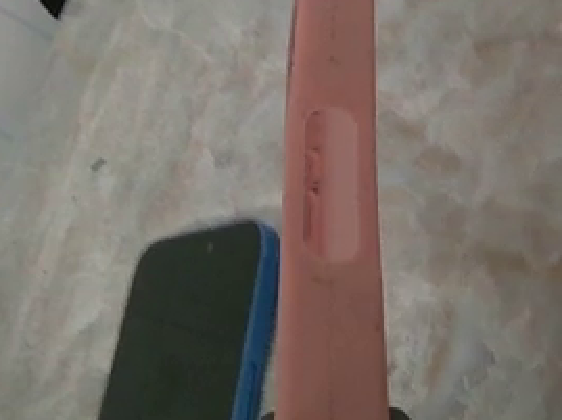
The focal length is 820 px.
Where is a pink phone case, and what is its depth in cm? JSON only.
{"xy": [333, 416], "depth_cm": 7.8}
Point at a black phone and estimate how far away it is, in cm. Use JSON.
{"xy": [178, 412], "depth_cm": 24.5}
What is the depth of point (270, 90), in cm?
30.5
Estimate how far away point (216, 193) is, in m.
0.301
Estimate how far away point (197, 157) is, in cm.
32.1
